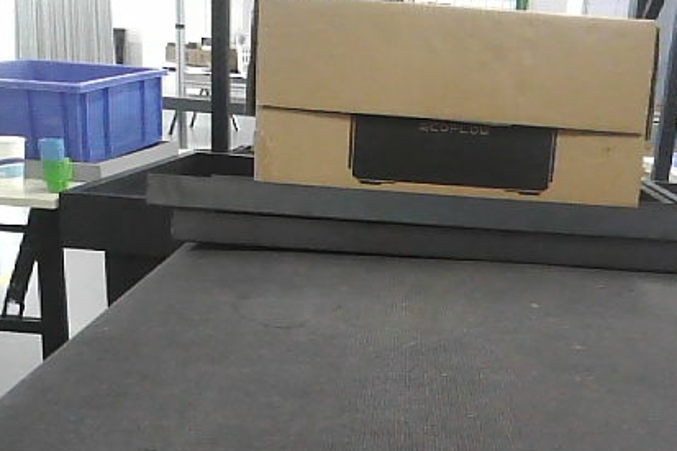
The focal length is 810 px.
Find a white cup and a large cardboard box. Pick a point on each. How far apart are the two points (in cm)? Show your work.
White cup: pixel (7, 156), depth ≈ 136.3 cm
Large cardboard box: pixel (454, 102), depth ≈ 92.4 cm
Gap across the image ≈ 73.0 cm
Depth gap = 136.3 − 92.4 = 43.9 cm
Straight-line distance = √(gap across the image² + depth gap²) = √(73.0² + 43.9²) = 85.2 cm
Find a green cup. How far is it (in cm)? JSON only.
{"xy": [58, 173], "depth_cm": 131.7}
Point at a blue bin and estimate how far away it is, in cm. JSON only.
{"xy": [36, 104], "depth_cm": 143.1}
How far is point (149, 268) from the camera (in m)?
1.330
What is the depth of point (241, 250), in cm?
93.9
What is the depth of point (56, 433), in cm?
49.5
